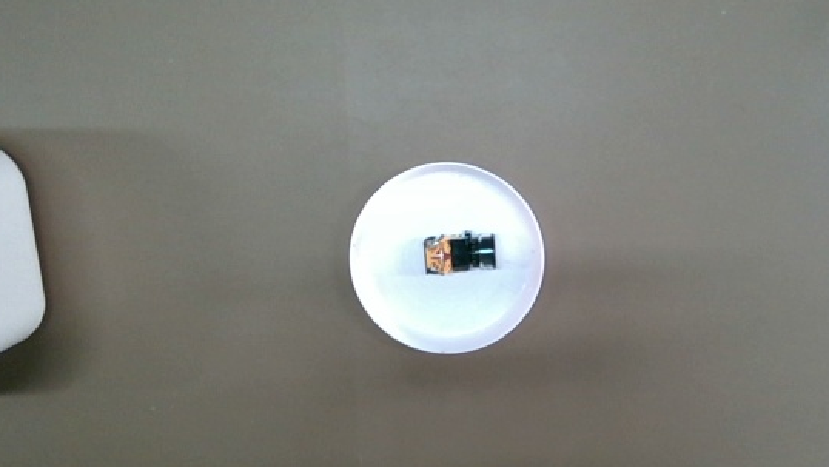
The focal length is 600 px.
**Question:** Set the gripper width for the plate near (444, 315): how wide is it?
**Answer:** around 18 centimeters

